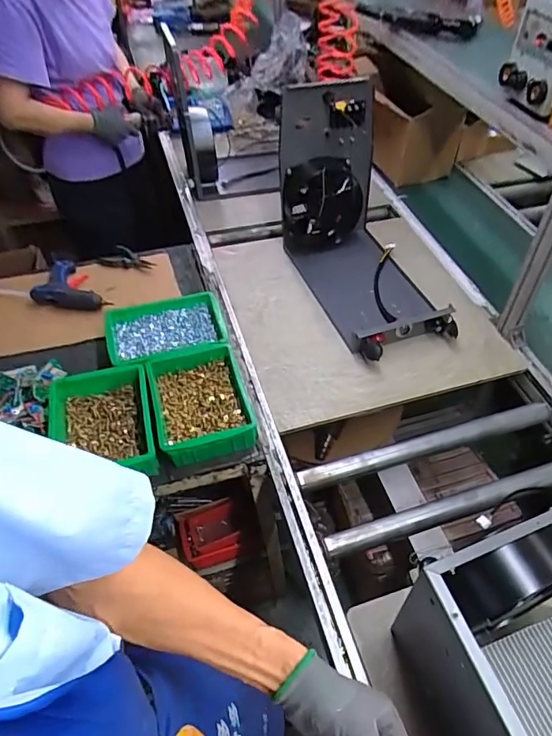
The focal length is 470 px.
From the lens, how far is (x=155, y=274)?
131.7 cm

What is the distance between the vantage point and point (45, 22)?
1.302 m

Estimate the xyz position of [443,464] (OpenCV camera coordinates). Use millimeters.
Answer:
(511, 298, 1352)

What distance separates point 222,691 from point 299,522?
14.09 inches

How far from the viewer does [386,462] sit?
3.006 ft

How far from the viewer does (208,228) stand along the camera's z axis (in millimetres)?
1542

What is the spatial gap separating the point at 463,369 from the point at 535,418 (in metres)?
0.189

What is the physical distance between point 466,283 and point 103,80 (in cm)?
107.4

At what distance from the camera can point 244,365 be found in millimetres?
1098

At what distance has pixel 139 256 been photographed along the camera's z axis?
52.69 inches

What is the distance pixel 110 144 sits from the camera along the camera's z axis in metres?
1.545

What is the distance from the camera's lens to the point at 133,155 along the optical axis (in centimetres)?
154.1

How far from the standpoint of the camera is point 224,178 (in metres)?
1.632

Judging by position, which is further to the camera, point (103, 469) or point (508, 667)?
point (508, 667)

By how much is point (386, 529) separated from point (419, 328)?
1.647 feet

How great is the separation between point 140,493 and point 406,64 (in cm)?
144.6

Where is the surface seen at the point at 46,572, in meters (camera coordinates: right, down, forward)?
(-0.163, 0.148, 0.333)

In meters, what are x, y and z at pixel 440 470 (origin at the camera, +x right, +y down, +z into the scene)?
(0.496, 0.311, 1.335)

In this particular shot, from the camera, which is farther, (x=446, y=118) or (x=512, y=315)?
(x=446, y=118)

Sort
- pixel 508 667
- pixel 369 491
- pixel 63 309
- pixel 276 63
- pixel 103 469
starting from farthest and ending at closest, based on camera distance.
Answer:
pixel 276 63
pixel 369 491
pixel 63 309
pixel 508 667
pixel 103 469

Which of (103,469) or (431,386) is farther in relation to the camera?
(431,386)

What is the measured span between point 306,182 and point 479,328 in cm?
56.9

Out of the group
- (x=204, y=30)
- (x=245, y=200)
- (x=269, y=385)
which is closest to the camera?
(x=269, y=385)
